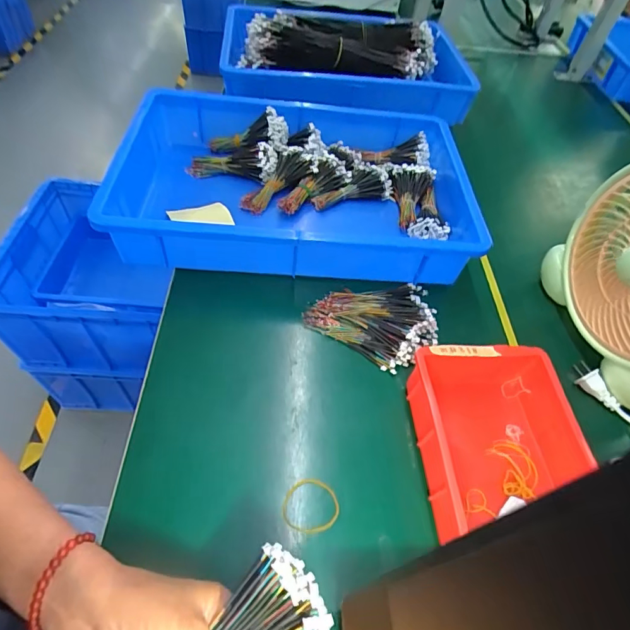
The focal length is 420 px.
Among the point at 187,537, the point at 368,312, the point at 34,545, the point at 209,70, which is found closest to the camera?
the point at 34,545

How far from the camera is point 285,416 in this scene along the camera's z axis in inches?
15.91

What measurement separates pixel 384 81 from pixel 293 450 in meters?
0.63

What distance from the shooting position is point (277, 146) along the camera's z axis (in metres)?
0.61

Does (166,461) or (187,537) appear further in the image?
(166,461)

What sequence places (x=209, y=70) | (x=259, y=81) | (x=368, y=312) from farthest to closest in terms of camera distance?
(x=209, y=70), (x=259, y=81), (x=368, y=312)

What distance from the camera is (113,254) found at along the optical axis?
3.482 feet

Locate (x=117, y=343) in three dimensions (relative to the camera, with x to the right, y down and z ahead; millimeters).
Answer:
(-427, 61, 900)

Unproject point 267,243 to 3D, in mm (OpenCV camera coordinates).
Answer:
(-52, -77, 454)

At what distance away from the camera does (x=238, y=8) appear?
0.86 meters

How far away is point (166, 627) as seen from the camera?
0.24 meters

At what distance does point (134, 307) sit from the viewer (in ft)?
2.96

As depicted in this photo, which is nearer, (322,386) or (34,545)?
(34,545)

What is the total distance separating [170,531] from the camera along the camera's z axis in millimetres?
329

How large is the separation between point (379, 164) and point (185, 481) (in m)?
0.53

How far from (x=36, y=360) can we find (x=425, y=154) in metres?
0.91

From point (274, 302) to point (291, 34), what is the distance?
0.51 meters

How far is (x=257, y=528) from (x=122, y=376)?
2.562 ft

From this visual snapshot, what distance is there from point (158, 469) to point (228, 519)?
0.07 m

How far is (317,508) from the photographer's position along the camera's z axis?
0.35 metres

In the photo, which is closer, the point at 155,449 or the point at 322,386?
the point at 155,449

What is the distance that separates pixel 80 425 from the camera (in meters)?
1.14

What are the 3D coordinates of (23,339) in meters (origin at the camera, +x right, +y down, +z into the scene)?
(-0.615, 0.053, 0.880)
